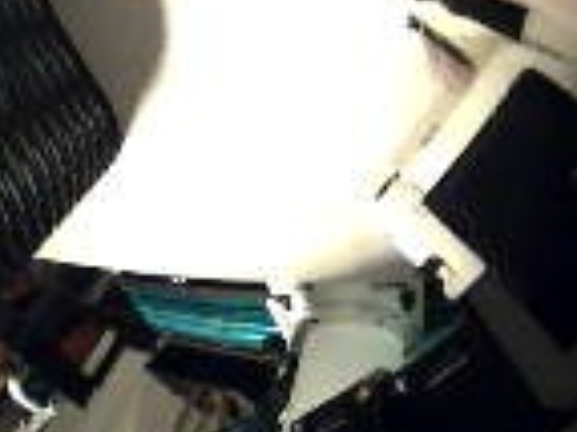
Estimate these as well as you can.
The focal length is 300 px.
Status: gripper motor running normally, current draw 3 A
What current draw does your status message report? 3 A
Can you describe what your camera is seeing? A blurry, tilted view shows a large, overexposed white shape in front of a cluttered area with a shiny teal object, pale parts and dark panels.
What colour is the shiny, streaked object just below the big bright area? Teal blue
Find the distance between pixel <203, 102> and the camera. About 13.2 cm.
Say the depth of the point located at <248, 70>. About 11.8 cm.
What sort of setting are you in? It looks like a cluttered indoor space, though the blur and glare make it hard to say more.
